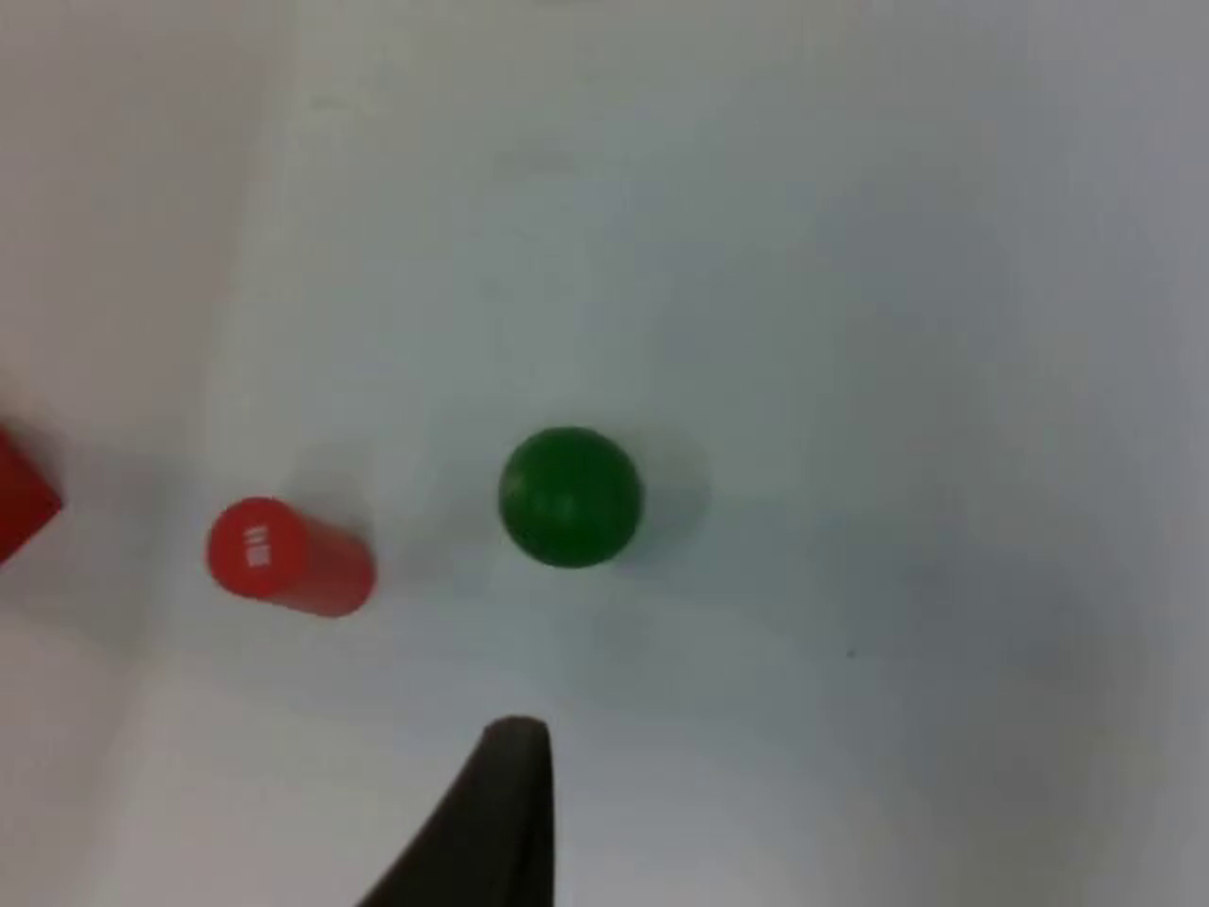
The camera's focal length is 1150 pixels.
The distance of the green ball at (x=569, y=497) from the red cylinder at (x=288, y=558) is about 81 millimeters.
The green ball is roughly 44 millimeters across.
